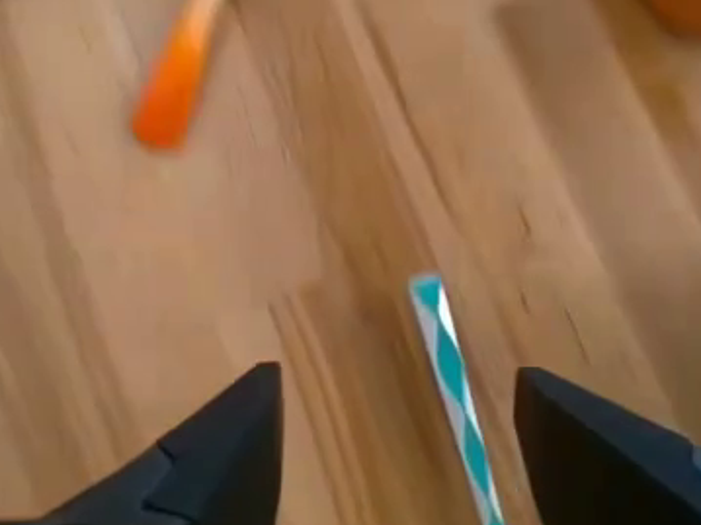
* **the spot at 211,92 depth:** 22 centimeters.
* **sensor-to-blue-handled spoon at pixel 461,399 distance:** 20 centimeters.
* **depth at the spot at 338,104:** 22 centimeters.
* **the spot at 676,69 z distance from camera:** 24 centimeters.
